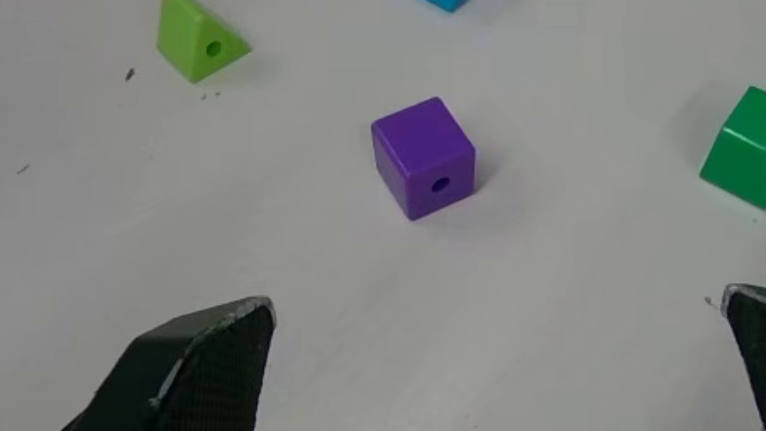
Input: For a 50 millimetres opening, is the purple block @ column 424, row 151 narrow enough?
Output: Yes.
Input: Can you tell how far the purple block @ column 424, row 151 is from the camera (millimetres)? No need to be exact. Spell it out.
Output: Two hundred thirty millimetres.
